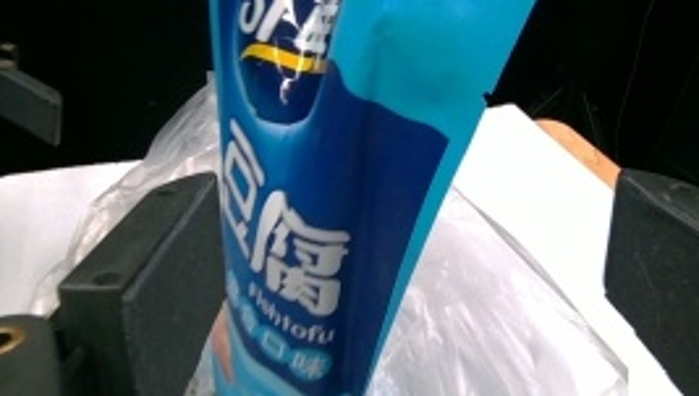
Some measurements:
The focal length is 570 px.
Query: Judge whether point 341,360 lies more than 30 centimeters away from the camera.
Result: nope
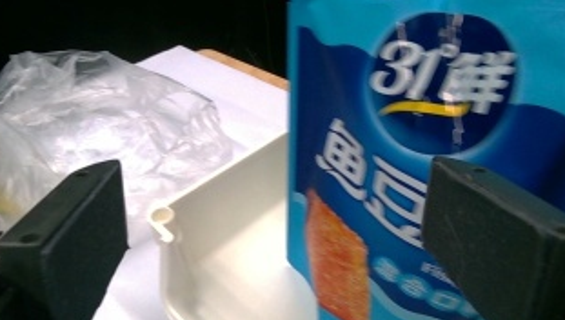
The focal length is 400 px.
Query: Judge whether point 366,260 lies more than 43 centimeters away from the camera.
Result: nope
